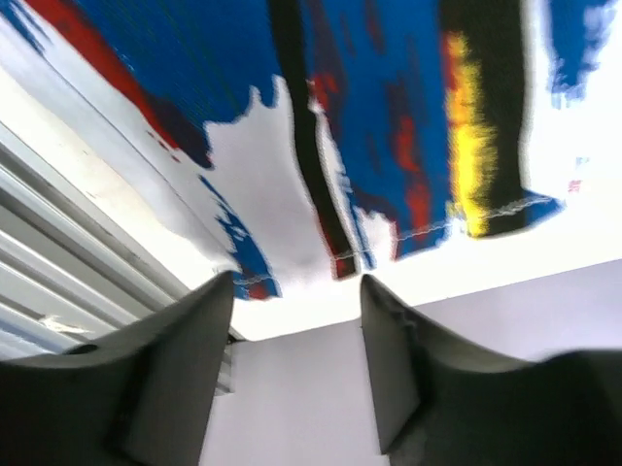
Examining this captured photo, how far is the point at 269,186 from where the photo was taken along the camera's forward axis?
13.7cm

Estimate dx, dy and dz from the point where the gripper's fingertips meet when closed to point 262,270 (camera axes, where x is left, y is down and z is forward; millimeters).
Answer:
(16, -2, 28)

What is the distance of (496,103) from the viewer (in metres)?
0.115

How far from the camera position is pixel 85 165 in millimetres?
124

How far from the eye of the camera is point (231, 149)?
12.3 cm

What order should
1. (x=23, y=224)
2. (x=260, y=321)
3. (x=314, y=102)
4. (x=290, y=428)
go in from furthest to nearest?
(x=290, y=428)
(x=260, y=321)
(x=23, y=224)
(x=314, y=102)

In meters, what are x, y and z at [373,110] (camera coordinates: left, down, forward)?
(-0.019, -0.039, 0.114)

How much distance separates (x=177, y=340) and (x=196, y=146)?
62 mm

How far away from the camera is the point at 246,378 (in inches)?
11.22

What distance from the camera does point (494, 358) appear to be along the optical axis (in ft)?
0.216

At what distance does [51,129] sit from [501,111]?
137 millimetres

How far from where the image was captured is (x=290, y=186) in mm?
138

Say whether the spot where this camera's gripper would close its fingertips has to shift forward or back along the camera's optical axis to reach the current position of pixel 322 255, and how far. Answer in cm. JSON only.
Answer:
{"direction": "forward", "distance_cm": 2.3}

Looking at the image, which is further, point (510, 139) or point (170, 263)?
point (170, 263)

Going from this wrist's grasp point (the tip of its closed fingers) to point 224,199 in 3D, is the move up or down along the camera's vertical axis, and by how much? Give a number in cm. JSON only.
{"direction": "up", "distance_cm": 3.1}

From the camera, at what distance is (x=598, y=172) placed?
142 millimetres

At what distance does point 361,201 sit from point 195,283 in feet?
0.300

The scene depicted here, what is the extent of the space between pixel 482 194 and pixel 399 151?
4.3cm

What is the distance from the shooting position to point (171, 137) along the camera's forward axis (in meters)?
0.118

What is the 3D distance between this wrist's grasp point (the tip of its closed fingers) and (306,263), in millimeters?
27

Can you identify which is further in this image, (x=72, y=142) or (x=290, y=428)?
(x=290, y=428)

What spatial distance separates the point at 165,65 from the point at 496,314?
0.739ft

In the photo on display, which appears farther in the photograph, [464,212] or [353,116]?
[464,212]

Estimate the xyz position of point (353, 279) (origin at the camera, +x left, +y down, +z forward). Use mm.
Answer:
(-21, 20, 188)

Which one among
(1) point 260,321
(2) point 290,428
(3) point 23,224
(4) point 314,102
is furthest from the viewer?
(2) point 290,428

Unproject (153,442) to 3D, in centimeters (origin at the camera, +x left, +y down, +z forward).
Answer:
(3.2, 4.2, 7.7)

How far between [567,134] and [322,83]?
8.5 cm
